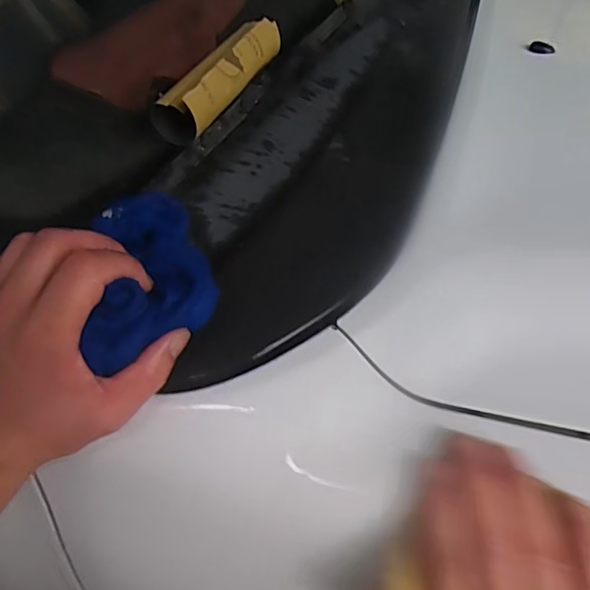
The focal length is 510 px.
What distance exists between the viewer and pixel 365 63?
1.758ft

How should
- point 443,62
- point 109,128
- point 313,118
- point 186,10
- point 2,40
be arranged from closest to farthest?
point 109,128
point 313,118
point 443,62
point 186,10
point 2,40

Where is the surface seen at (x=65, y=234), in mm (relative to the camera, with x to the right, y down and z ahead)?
(-127, -34, 283)

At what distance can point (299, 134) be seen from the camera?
45.6cm

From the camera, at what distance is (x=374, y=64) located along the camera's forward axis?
53.7 cm

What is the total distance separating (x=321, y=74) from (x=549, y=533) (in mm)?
439

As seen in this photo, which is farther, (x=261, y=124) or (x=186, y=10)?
(x=186, y=10)

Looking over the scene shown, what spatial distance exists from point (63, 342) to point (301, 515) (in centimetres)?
16.1

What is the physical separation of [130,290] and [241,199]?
0.519ft

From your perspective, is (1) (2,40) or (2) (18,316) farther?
(1) (2,40)

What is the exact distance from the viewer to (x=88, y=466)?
31.8 cm

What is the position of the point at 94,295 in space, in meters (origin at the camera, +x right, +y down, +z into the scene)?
(-0.102, 0.001, 0.261)

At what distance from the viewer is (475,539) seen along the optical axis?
0.248m

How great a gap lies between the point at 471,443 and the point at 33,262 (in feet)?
0.826

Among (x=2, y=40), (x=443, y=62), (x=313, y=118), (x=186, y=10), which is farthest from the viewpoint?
(x=2, y=40)

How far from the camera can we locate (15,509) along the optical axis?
1.156 ft

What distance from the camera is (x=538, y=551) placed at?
9.57 inches

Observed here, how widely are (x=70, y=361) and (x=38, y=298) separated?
1.40 inches

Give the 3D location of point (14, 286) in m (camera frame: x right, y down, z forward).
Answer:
(-0.145, -0.004, 0.265)

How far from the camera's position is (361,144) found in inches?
16.92

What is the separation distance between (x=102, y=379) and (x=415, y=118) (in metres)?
0.341

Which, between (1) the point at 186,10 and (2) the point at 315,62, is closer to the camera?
(2) the point at 315,62

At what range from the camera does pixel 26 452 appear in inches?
10.30
